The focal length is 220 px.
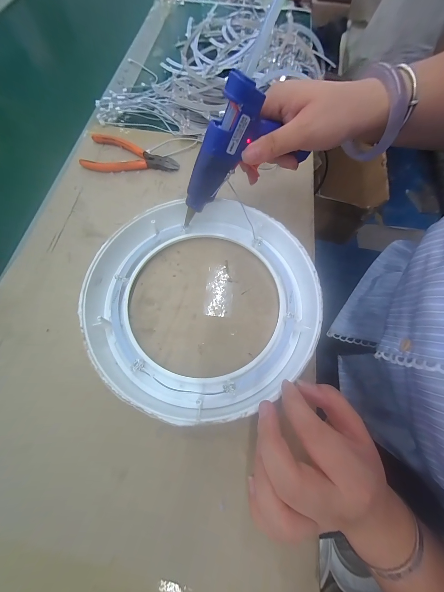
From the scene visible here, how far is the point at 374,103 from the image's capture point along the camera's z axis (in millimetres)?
179

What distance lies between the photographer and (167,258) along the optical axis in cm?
25.3

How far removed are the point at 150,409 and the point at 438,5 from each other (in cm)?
93.0

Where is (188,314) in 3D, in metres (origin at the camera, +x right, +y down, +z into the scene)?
(-0.035, 0.020, 0.231)

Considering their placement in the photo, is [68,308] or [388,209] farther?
[388,209]

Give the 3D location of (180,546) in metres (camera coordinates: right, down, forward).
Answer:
(-0.032, 0.192, 0.169)

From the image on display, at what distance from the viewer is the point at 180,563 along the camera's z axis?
0.536 ft

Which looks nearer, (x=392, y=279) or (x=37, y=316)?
(x=37, y=316)

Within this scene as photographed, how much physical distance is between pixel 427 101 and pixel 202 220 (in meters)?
0.23

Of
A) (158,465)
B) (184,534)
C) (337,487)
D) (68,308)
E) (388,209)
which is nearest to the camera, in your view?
(337,487)

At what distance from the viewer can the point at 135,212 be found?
27.7 cm

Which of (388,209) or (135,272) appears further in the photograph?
(388,209)

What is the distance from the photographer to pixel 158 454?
21.7cm

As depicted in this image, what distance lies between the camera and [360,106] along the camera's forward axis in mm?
174

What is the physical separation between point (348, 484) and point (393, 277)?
0.29 metres

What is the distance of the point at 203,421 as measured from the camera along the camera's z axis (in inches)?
6.55

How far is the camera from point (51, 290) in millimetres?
232

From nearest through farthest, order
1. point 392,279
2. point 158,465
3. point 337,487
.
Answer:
point 337,487, point 158,465, point 392,279

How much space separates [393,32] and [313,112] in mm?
662

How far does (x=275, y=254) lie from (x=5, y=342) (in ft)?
0.92

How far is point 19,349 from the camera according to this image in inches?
8.13

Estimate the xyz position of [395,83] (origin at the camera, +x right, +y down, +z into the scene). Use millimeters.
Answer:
(144, -175, 183)

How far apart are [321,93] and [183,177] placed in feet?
0.59
